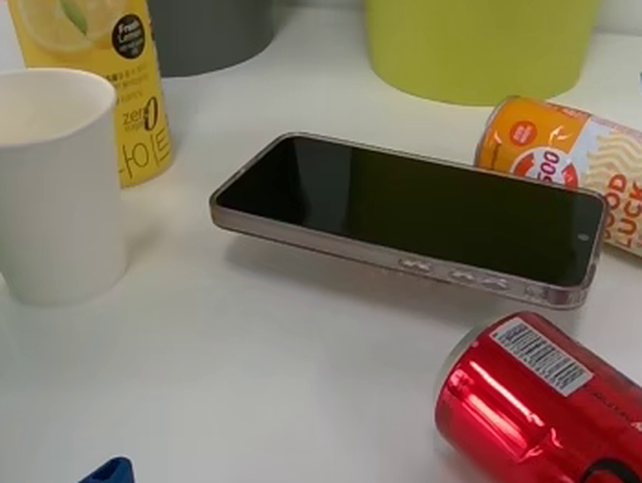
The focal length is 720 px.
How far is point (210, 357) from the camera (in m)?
0.287
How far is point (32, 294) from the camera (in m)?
0.303
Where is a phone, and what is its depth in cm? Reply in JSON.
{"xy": [549, 247], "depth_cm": 28.6}
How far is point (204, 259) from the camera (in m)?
0.338
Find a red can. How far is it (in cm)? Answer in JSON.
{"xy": [582, 450], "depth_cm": 19.5}
